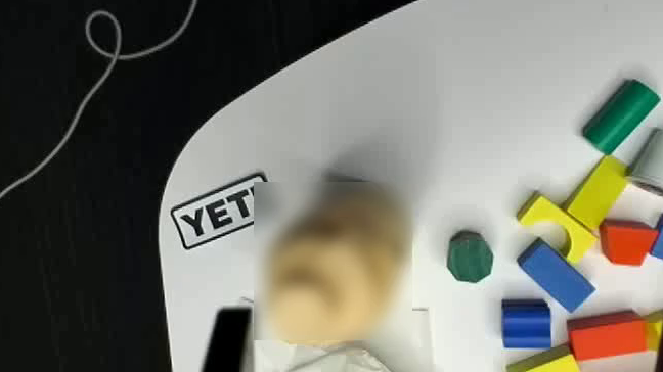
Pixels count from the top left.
<question>In terms of distance from the camera, does the point at 443,329 exceed the point at 4,210? Answer yes or no.</question>
<answer>no</answer>
<question>If I'm looking through this camera, how far away is the point at 49,277, in metres? Leave out the unit.</question>
<answer>1.65</answer>
<question>Find the depth of the point at 151,252. (Unit: metres) Leave out the unit.</question>
<answer>1.61</answer>
<question>What's the depth to the point at 212,296, in metres? Leave out the unit.</question>
<answer>0.73</answer>
<question>Can you tell how far the point at 32,86 is from the camera, in metres? Leave out the unit.</question>
<answer>1.61</answer>
<question>Give me the depth of the point at 491,286. (Unit: metres) Leave out the unit.</question>
<answer>0.68</answer>
